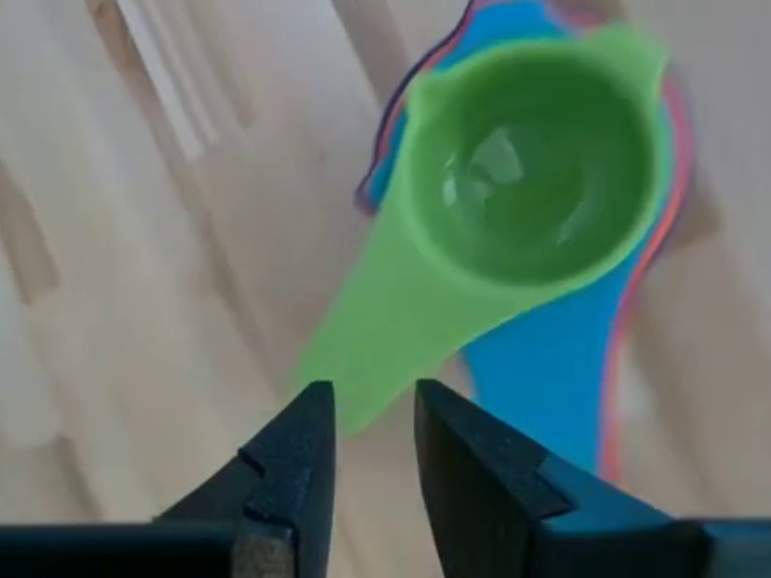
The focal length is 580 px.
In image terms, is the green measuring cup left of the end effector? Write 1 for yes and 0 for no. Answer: 0
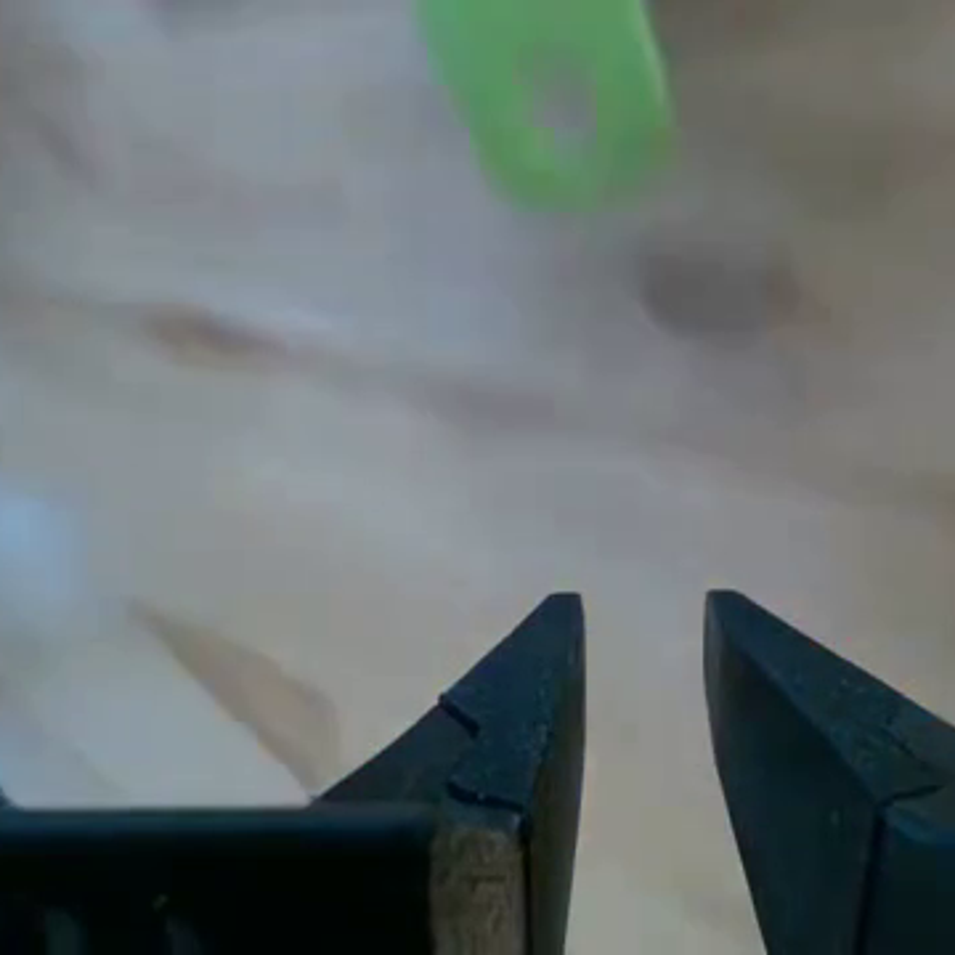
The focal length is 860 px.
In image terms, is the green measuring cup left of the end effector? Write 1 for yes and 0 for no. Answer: 1
